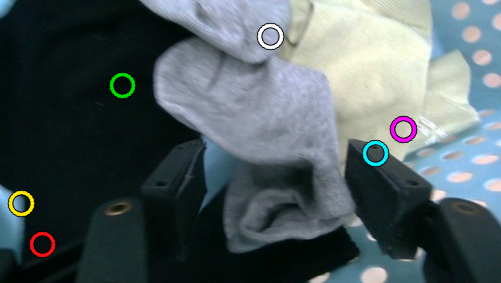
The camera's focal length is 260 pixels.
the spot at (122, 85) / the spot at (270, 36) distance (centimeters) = 7.7
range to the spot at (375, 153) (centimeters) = 8.6
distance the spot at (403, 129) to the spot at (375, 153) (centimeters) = 6.3
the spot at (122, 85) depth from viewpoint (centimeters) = 12.6
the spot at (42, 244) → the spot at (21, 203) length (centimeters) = 2.4
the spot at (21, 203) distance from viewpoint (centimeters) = 12.9
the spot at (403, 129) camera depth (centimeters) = 13.5
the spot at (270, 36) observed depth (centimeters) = 12.4
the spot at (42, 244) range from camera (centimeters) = 12.6
